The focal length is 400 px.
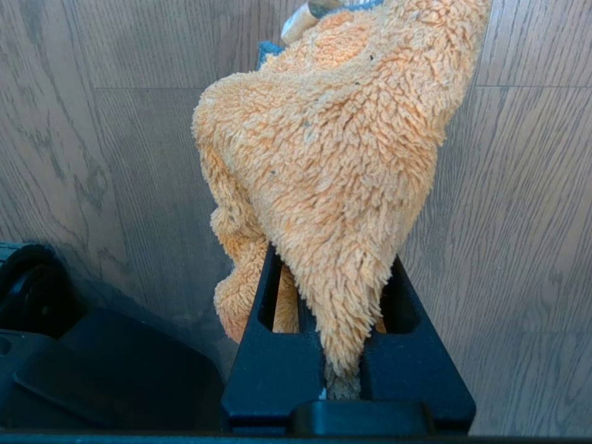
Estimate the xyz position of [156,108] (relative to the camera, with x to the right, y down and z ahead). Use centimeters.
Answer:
(-14.4, -11.8, 40.7)

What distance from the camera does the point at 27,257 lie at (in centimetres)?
43.6

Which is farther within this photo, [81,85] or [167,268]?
[167,268]

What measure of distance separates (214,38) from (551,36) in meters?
0.317

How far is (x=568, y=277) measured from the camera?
0.489 metres

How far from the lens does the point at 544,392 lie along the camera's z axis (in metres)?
0.579

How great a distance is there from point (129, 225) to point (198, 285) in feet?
0.370

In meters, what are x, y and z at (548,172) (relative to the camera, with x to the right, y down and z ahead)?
(0.273, -0.054, 0.429)

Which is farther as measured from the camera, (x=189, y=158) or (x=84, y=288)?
(x=84, y=288)

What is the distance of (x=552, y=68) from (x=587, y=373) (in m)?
0.437

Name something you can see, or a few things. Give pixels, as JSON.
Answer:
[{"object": "orange cloth", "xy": [328, 161]}]

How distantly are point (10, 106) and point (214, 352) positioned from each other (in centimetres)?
38.6

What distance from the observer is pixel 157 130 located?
418 mm

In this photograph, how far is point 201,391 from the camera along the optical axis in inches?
18.73

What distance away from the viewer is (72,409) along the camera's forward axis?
311mm

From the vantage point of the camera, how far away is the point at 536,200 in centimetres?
44.4

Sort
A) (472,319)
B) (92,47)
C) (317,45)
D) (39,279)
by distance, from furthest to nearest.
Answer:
(472,319) → (39,279) → (92,47) → (317,45)

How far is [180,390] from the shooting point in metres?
0.455
